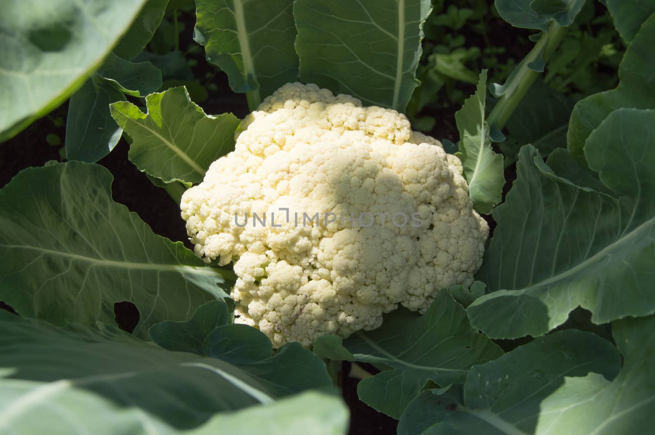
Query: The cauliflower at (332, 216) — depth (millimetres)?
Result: 504 millimetres
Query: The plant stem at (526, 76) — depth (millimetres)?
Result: 537 millimetres
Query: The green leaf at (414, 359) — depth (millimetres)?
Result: 491 millimetres
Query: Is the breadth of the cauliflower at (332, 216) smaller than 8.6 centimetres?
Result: No
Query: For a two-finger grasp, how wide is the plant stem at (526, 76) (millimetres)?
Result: 14 millimetres
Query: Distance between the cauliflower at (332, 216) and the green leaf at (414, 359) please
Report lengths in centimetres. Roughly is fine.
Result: 10 centimetres
